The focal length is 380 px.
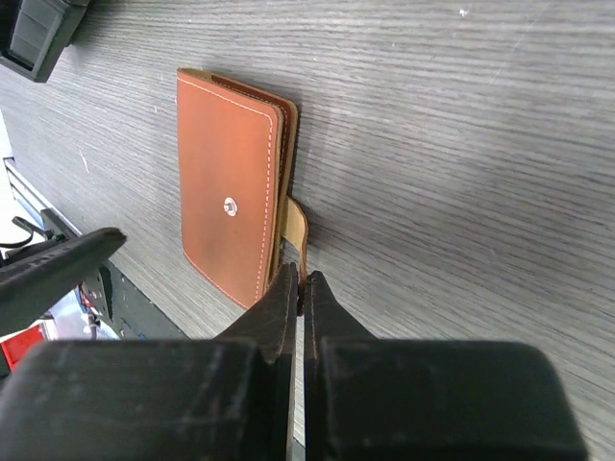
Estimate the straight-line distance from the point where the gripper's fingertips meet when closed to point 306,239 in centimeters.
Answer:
2.1

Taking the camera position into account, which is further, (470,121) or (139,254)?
(139,254)

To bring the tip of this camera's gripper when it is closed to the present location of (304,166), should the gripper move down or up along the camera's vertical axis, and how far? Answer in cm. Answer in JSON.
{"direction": "up", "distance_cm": 4.5}

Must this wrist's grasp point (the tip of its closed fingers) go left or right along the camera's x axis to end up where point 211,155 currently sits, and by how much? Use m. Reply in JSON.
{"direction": "left", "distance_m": 0.042}

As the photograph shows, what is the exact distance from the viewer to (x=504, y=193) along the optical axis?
0.360 ft

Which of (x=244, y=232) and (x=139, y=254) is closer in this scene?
(x=244, y=232)

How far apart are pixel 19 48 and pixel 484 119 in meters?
0.306

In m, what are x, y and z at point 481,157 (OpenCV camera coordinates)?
(0.051, -0.022, 0.111)

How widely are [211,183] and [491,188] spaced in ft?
0.404

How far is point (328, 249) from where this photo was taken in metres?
0.166

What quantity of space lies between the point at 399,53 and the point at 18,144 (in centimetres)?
59.9

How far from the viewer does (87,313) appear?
50.2 cm

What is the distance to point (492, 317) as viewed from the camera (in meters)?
0.123

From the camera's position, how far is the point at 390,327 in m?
0.154

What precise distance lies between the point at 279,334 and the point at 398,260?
74 millimetres

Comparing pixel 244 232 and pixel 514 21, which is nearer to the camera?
pixel 514 21

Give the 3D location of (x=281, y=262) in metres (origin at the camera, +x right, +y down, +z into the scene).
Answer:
(-0.014, 0.016, 0.187)

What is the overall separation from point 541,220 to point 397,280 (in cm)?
5.6

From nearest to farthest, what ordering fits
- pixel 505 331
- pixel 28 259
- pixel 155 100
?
pixel 505 331
pixel 28 259
pixel 155 100

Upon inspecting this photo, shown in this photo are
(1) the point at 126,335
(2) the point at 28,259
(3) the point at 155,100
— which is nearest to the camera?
(2) the point at 28,259

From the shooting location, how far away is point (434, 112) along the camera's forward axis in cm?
11.7

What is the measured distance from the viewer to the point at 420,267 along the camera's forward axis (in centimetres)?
13.7

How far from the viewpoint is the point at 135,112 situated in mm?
255

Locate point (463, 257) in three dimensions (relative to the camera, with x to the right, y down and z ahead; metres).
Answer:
(0.051, 0.009, 0.124)

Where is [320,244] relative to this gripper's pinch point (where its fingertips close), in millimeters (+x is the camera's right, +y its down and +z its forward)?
(8, -12, 19)

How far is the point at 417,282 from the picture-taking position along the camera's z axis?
5.49 inches

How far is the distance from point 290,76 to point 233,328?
0.358ft
